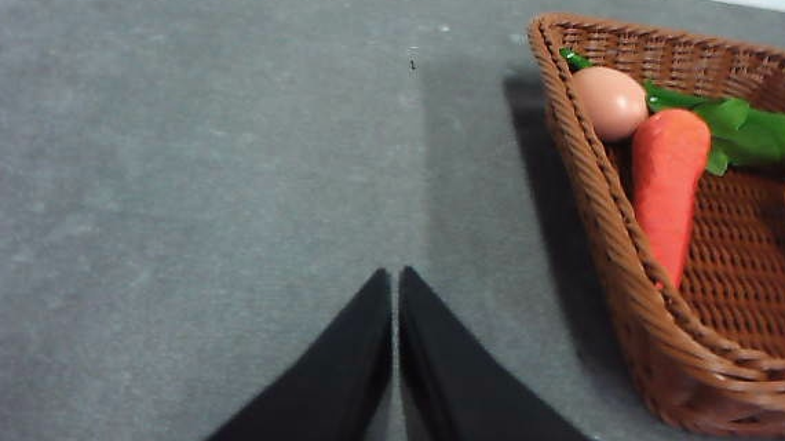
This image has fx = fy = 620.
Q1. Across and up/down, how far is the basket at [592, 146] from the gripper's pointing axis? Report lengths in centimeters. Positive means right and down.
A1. 8.9, 3.5

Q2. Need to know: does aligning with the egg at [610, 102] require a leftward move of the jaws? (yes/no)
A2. No.

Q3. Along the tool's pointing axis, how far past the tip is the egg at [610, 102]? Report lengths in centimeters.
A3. 25.3

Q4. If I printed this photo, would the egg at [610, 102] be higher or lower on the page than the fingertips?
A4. Higher.

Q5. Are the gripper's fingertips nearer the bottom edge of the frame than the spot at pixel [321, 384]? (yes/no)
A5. No.

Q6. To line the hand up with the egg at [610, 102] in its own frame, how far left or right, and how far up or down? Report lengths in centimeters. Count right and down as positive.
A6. 12.7, 4.3

